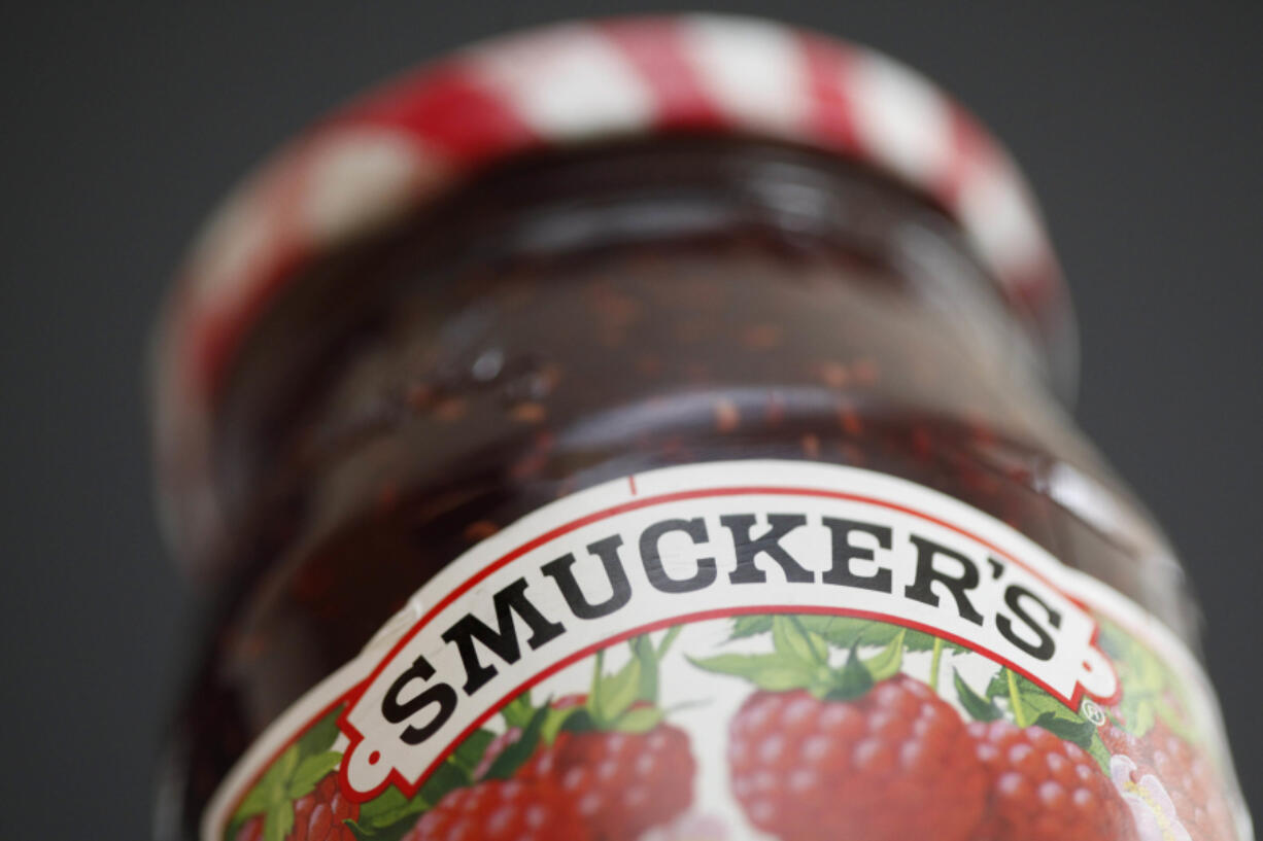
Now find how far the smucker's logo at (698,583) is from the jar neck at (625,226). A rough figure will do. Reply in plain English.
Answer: Best guess: 40 mm.
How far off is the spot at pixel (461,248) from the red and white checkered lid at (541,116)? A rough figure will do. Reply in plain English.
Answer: Just about 12 mm.
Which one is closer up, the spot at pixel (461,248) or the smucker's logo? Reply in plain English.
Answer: The smucker's logo is closer.
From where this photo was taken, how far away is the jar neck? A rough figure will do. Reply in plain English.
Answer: It's about 161 mm away.
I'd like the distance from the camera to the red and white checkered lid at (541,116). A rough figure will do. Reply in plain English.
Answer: 159 mm.
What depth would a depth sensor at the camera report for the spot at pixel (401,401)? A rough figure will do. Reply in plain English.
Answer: Looks like 152 mm.
